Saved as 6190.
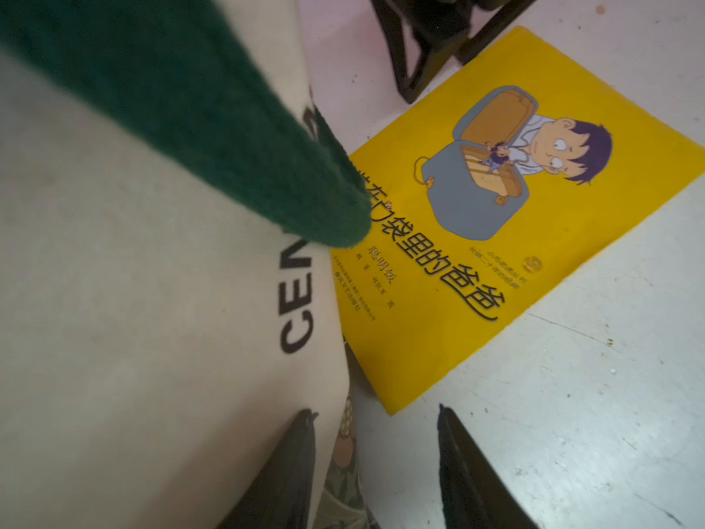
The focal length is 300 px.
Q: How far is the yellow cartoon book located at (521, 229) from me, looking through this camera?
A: Maybe 17.2 centimeters.
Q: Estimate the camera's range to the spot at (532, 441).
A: The spot at (532, 441) sits about 14.5 centimeters away.
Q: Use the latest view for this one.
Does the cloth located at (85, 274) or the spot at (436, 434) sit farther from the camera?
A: The spot at (436, 434) is further.
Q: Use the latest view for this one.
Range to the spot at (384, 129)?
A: The depth is 21.8 centimeters.
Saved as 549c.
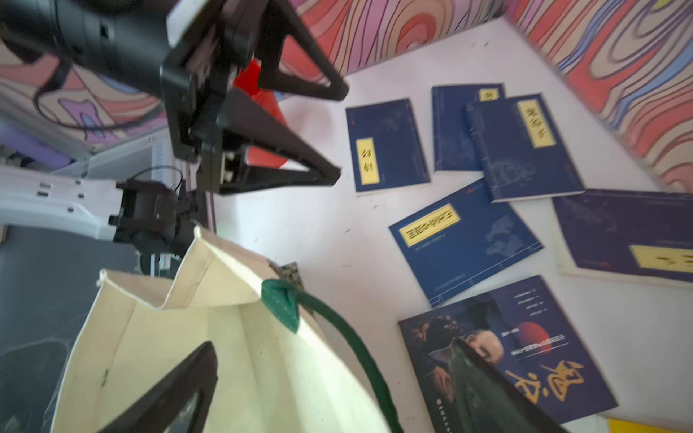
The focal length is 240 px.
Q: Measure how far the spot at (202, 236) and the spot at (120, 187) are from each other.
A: Just about 23.4 centimeters.
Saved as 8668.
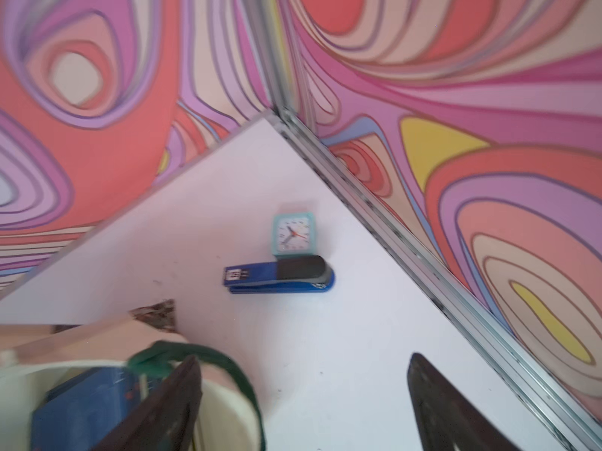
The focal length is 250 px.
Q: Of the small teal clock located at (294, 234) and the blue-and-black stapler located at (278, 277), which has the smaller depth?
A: The blue-and-black stapler is in front.
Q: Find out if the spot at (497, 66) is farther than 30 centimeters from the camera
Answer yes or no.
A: no
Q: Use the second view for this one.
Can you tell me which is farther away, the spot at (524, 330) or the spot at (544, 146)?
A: The spot at (544, 146).
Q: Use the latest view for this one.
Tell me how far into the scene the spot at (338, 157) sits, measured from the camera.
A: Approximately 44.2 centimeters.
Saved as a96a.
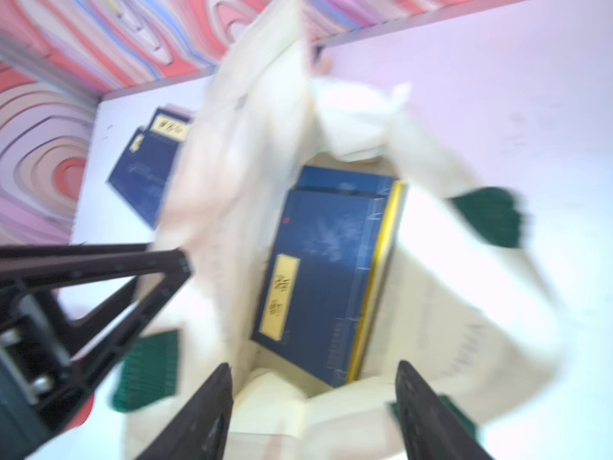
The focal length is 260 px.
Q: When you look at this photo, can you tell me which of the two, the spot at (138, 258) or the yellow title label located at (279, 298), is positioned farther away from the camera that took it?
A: It's the yellow title label located at (279, 298).
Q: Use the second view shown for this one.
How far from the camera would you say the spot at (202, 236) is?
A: That's 19.2 centimeters.
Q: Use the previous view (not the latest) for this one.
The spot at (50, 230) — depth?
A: The spot at (50, 230) sits about 45.6 centimeters away.
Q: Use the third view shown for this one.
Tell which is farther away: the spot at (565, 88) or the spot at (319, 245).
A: The spot at (319, 245) sits farther back.
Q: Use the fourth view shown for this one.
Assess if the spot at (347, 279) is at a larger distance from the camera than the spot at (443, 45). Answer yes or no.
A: no
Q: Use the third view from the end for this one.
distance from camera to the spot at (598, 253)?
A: Its depth is about 35.1 centimeters.
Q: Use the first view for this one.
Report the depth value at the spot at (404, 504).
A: That's 15.4 centimeters.
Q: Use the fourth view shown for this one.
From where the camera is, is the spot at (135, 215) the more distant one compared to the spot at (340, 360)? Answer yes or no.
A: yes
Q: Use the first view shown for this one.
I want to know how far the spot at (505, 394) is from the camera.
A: I'd say 15.3 centimeters.
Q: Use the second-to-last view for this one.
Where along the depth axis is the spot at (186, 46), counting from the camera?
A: Close to 39.1 centimeters.
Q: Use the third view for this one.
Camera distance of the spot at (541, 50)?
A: Somewhere near 13.9 centimeters.
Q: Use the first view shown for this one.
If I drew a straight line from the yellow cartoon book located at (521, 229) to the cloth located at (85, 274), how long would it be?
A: I get 19.1 centimeters.
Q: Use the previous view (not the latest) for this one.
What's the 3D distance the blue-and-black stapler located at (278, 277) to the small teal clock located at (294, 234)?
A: Approximately 7.4 centimeters.
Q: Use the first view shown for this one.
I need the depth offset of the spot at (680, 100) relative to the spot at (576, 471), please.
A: About 2.9 centimeters further away.
